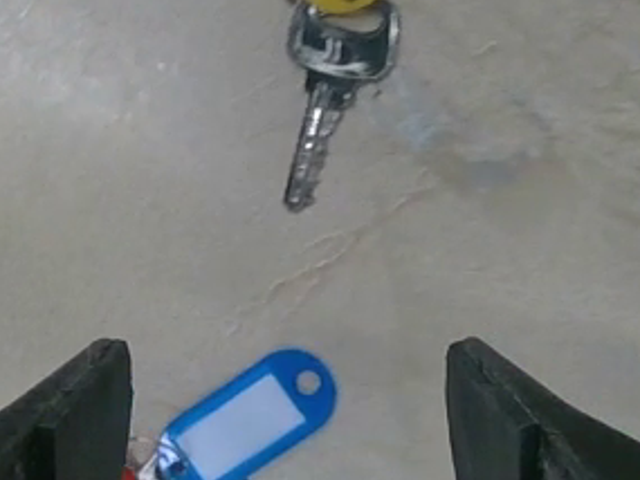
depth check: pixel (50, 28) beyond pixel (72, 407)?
yes
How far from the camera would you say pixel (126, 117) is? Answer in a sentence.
It's roughly 21.4cm from the lens.
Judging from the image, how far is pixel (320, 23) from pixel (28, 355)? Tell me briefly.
Roughly 11.0cm.
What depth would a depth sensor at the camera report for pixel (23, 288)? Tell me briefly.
About 22.0cm from the camera.
